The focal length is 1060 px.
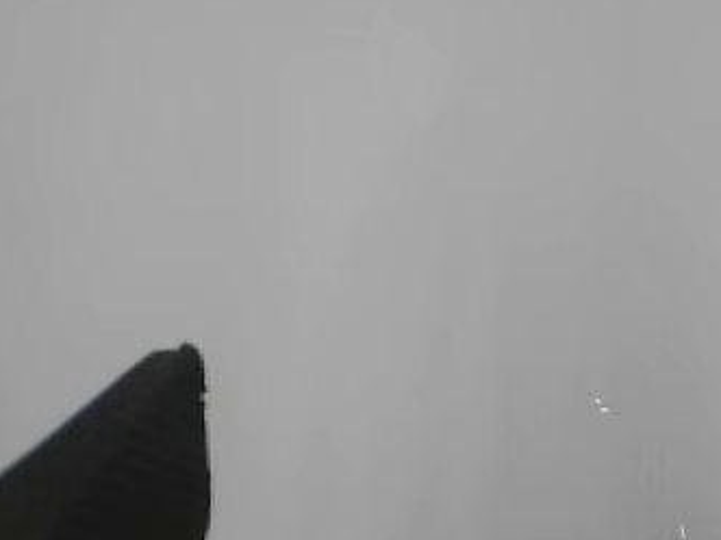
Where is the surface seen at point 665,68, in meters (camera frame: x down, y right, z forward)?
(-0.080, 0.120, 0.407)

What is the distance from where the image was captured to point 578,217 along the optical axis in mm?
377

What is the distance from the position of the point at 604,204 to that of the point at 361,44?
127 mm

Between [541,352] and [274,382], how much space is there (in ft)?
0.291

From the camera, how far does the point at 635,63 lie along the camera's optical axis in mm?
411

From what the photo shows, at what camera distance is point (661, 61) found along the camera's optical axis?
0.410m

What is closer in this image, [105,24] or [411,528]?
[411,528]

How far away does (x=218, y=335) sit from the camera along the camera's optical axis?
1.233ft

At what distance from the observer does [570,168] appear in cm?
38.9

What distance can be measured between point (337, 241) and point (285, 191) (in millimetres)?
31

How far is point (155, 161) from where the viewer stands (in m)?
0.419

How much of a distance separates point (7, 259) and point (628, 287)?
0.729 feet

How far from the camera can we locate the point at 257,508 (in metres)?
0.344

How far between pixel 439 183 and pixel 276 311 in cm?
7.6

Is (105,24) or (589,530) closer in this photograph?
(589,530)

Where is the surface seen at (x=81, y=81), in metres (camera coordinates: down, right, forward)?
(-0.077, -0.113, 0.446)

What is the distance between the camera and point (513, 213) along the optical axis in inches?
15.07

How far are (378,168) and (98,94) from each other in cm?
12.2

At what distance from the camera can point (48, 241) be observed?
16.00 inches

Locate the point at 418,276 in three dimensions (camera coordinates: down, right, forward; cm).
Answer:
(0.2, 2.0, 37.6)
